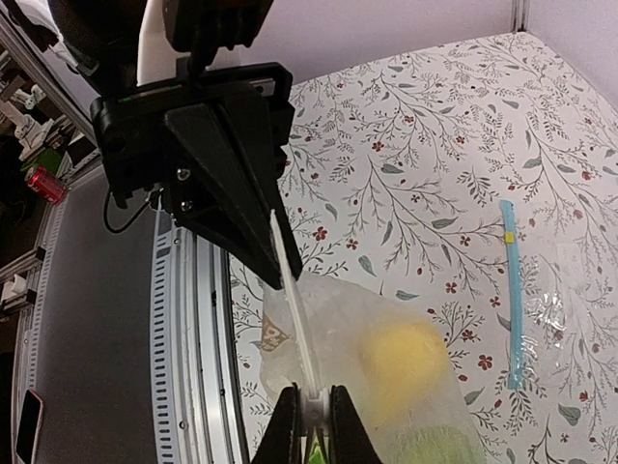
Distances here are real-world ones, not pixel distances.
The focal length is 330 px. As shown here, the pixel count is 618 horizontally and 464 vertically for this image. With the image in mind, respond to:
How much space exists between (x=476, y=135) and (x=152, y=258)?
21.36 inches

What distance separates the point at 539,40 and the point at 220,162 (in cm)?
77.3

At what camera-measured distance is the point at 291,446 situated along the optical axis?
0.063m

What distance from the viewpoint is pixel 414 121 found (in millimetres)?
483

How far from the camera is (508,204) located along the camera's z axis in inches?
14.64

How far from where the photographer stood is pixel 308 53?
60.4cm

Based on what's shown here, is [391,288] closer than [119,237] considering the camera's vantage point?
Yes

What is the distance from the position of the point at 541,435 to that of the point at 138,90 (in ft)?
1.414

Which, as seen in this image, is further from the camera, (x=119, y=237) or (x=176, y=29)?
(x=119, y=237)

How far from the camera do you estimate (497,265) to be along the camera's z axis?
1.121 feet

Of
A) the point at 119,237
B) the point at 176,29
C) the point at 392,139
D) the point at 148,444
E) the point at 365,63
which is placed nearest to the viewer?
the point at 176,29

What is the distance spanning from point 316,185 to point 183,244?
22.3 cm

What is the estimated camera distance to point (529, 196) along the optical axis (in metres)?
0.368

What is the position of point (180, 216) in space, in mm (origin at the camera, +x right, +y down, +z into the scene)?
(-65, -7, 156)

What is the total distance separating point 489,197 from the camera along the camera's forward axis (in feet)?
1.264

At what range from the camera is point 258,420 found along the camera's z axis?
1.085 feet

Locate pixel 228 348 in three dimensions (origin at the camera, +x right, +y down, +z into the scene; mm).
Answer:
(-102, 147, 385)
